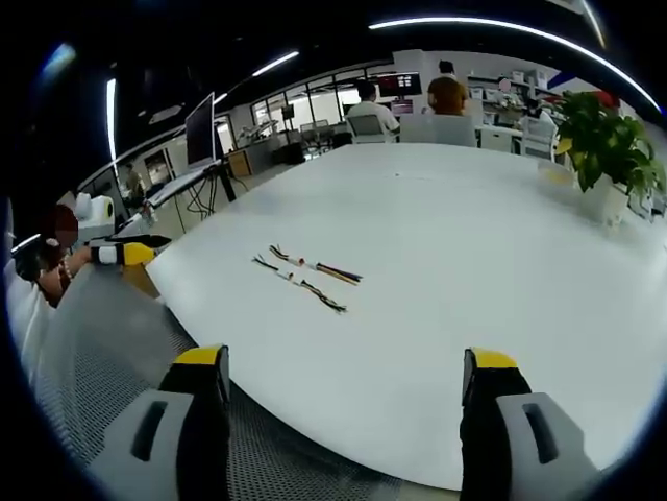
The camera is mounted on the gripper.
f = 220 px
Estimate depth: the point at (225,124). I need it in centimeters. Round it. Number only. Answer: 486
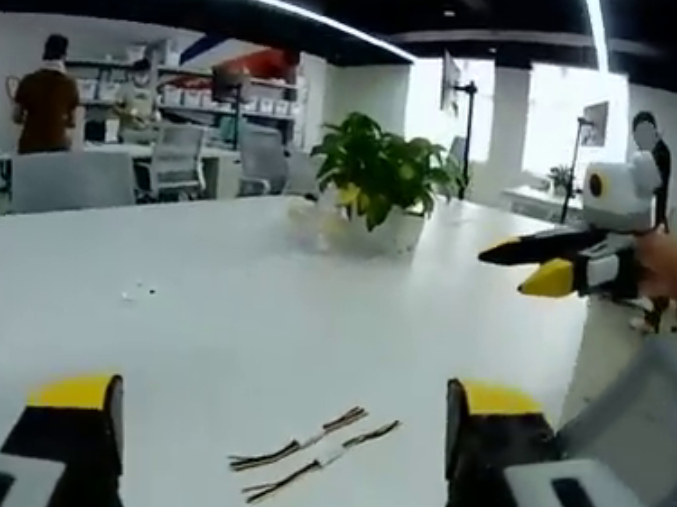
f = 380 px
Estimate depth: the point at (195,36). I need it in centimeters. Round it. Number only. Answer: 520
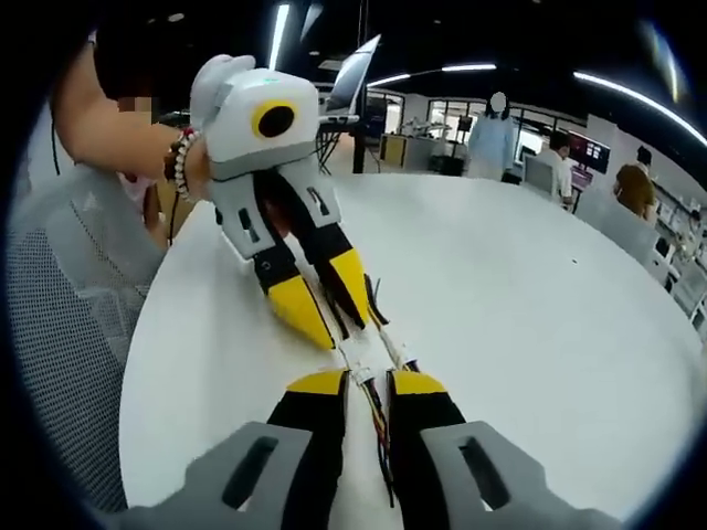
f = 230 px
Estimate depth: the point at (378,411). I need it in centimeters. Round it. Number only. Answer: 11
